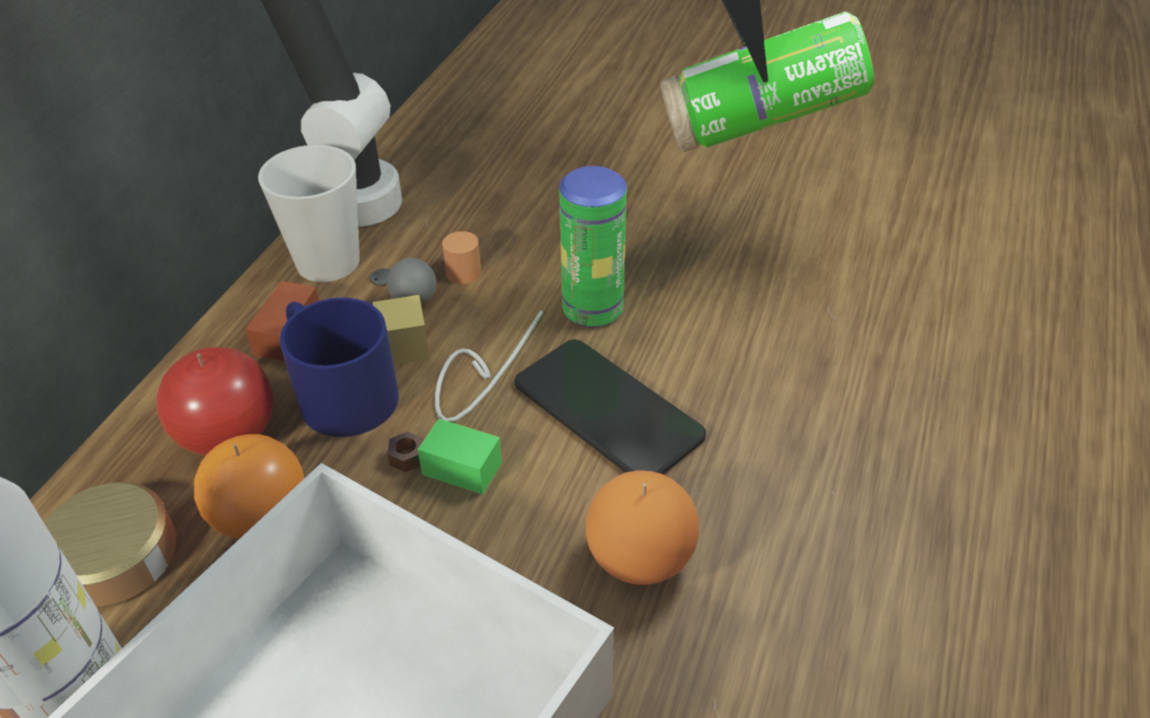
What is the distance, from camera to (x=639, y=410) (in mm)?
797

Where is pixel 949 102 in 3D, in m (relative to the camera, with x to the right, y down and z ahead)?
(0.418, -0.287, 1.139)

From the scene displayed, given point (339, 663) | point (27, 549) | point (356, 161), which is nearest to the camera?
point (27, 549)

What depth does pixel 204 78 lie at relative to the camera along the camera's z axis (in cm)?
129.3

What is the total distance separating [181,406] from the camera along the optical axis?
728 millimetres

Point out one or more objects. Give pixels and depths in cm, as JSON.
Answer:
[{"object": "nut", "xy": [402, 445], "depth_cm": 77.7}]

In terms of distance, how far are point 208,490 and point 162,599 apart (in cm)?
8.2

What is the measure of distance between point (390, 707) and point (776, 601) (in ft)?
0.852

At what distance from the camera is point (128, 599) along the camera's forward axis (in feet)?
2.261

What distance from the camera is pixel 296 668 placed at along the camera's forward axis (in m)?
0.647

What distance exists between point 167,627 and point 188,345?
0.338 metres

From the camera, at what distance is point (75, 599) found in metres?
0.547

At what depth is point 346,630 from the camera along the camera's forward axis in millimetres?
666

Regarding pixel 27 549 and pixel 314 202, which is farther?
pixel 314 202

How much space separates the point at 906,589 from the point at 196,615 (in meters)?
0.456

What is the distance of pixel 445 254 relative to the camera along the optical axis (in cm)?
90.8

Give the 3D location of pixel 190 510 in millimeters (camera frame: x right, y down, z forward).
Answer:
(-280, 110, 743)

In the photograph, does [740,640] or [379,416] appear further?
[379,416]
